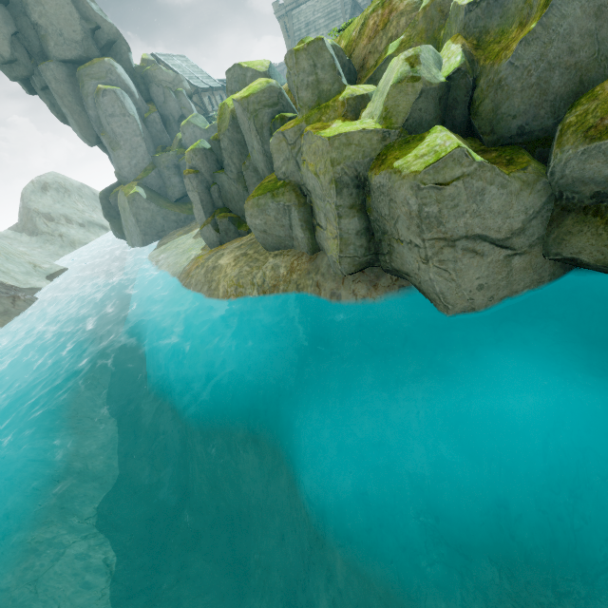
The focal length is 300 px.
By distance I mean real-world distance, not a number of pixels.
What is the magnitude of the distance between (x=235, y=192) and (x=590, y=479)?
732 inches

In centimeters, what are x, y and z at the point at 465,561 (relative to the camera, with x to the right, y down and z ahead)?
(380, 609, 718)

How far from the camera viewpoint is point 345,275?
10086 millimetres

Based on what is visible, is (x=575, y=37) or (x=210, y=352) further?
(x=210, y=352)

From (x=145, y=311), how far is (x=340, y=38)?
1921cm

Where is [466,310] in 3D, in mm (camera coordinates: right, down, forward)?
(4363, 165, 8141)

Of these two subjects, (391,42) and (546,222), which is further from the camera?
(391,42)

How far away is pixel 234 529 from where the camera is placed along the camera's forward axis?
1434 cm

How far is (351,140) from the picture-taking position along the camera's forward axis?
27.7ft

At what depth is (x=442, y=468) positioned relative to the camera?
24.1 feet

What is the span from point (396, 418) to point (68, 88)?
138 ft

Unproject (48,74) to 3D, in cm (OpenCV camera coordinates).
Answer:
(-2474, -2225, 2948)

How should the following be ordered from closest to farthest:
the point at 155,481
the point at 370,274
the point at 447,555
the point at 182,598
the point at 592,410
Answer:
the point at 592,410 < the point at 447,555 < the point at 370,274 < the point at 182,598 < the point at 155,481

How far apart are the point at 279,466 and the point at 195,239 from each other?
19.7 metres

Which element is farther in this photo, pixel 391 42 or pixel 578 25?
pixel 391 42

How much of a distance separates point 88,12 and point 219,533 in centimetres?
4589

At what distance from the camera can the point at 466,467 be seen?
722 cm

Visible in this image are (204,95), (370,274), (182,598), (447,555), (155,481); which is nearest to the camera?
(447,555)

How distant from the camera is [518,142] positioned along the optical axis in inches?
307

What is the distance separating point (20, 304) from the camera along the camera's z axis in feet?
90.2

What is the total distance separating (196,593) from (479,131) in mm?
19422

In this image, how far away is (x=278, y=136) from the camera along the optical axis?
11.5 meters

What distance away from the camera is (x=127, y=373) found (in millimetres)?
23547
